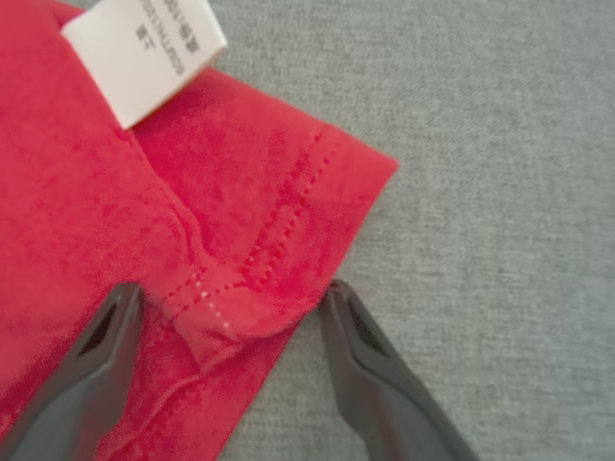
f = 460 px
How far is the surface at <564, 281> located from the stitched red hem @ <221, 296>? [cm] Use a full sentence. Measured point to point, the surface at <564, 281> and the stitched red hem @ <221, 296> are 8.1 cm apart.
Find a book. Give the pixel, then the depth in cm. I don't see the book anywhere in the frame.
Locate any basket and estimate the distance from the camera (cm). I don't see the basket anywhere in the frame.
